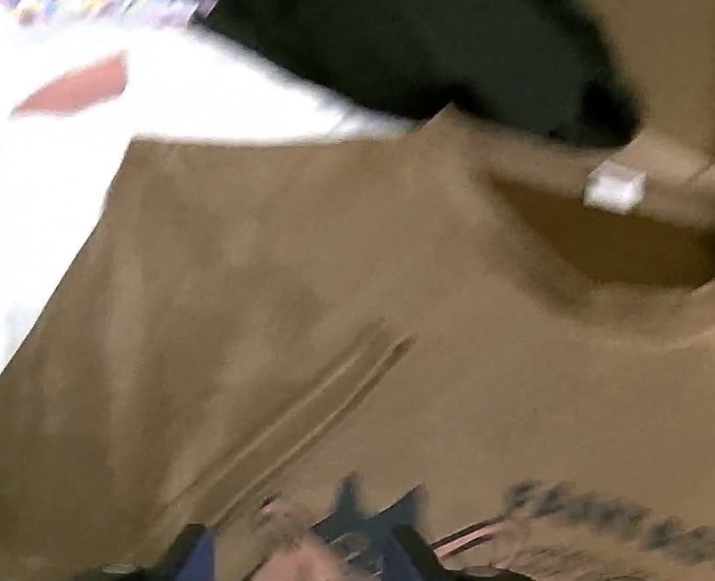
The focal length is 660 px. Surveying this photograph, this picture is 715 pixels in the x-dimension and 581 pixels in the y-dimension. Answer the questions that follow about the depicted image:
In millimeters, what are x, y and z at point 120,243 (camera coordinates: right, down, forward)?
(-123, -27, 334)

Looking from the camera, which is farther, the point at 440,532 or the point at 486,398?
the point at 486,398

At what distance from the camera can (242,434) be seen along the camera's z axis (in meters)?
0.266

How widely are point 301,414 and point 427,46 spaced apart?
0.736ft

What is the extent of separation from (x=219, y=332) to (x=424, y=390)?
0.097 m

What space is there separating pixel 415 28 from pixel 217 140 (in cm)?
13.3

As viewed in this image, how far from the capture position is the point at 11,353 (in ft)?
1.032

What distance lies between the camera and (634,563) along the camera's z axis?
0.710 feet

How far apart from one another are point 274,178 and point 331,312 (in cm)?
10.3

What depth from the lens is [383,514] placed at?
240mm

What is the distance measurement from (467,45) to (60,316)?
0.885 ft

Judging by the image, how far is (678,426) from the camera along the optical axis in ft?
0.832

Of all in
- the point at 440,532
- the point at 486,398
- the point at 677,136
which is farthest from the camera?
the point at 677,136

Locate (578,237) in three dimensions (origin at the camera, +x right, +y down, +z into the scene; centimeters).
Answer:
(11.2, -2.9, 32.7)

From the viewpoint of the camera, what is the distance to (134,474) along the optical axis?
25.5 centimetres

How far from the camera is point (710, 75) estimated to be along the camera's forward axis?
0.388 metres

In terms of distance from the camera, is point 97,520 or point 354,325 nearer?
point 97,520

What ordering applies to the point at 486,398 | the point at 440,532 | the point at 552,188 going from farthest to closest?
the point at 552,188, the point at 486,398, the point at 440,532

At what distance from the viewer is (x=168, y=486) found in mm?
251

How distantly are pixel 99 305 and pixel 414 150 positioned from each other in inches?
7.30

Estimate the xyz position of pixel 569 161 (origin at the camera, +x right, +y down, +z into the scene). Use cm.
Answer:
(12.0, -7.5, 36.1)

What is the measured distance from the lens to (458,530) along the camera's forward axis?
234 millimetres

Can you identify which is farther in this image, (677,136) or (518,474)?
(677,136)
